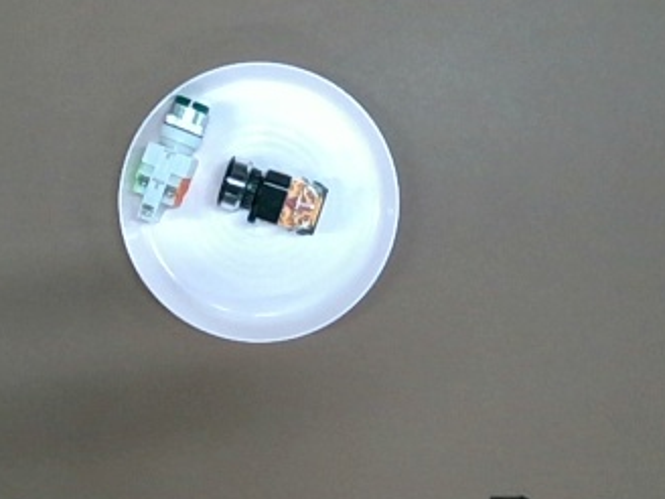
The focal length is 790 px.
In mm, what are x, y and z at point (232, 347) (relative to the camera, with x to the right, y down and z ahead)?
(-69, 67, 540)

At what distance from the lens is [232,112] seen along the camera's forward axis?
520 mm

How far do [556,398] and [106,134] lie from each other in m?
0.360

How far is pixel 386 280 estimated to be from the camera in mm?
542

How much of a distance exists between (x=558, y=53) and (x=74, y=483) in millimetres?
445

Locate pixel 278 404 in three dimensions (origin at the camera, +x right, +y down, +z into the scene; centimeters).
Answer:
(-3.8, 10.7, 54.6)

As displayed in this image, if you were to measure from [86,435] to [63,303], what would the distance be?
0.093m

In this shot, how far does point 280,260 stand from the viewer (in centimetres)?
53.4

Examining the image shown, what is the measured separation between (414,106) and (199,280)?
0.614 feet

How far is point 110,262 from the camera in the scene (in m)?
0.529

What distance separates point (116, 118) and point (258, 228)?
0.120m

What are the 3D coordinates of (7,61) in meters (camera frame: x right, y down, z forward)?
(-0.217, -0.125, 0.511)

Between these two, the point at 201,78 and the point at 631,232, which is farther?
the point at 631,232

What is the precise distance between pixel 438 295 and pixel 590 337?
11.2cm

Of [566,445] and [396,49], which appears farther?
[566,445]

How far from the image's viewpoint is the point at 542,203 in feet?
1.779

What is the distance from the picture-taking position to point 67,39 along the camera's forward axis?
0.512 m

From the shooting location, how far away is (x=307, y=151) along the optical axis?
0.527 meters

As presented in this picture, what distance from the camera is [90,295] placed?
0.531 m

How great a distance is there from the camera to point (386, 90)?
1.732 feet
